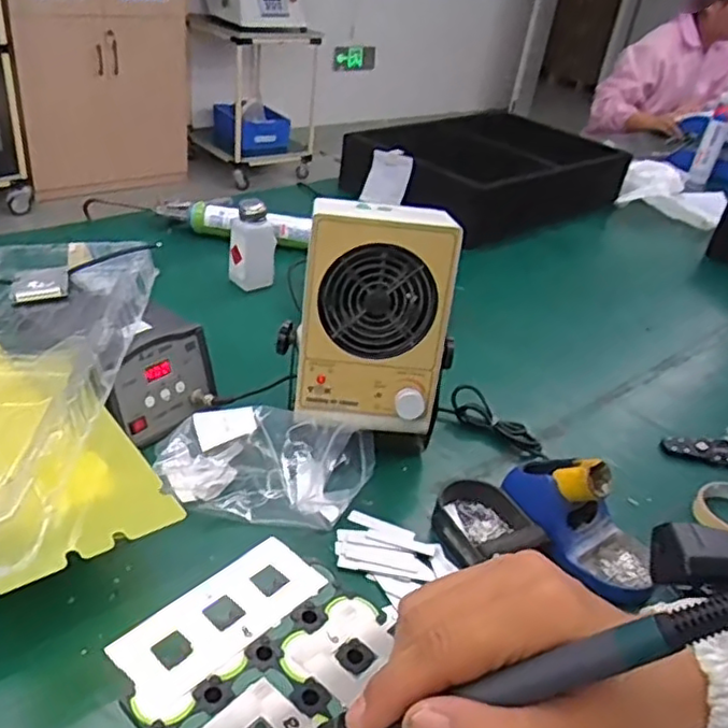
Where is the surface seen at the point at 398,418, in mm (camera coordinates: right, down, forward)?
(33, 55, 673)

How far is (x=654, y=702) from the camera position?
0.259 m

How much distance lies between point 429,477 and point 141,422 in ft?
0.989

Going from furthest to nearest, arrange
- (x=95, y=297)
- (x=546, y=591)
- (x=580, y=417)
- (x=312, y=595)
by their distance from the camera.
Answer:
1. (x=580, y=417)
2. (x=95, y=297)
3. (x=312, y=595)
4. (x=546, y=591)

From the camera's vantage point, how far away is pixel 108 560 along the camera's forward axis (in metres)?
0.556

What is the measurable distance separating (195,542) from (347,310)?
0.832 feet

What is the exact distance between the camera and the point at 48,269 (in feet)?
2.468

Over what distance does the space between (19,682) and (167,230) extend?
0.771m

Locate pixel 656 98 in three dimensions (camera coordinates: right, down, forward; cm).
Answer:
(82.7, -75.3, 199.4)

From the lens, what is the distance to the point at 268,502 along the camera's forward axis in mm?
627

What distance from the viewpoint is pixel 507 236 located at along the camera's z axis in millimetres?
1515

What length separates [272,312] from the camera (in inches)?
39.07

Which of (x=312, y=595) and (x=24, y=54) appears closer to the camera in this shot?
(x=312, y=595)

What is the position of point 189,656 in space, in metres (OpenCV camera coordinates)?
(-0.091, 0.153, 0.347)

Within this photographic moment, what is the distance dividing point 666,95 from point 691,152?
1.483ft

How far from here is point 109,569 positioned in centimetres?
55.0

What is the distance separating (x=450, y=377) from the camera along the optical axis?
875 mm

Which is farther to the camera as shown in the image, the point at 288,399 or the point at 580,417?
the point at 580,417

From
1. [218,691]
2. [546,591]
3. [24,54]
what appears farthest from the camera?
[24,54]

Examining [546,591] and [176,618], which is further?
[176,618]

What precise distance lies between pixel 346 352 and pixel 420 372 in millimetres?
75

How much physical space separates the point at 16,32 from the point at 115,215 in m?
1.654

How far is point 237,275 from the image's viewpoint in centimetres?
98.6
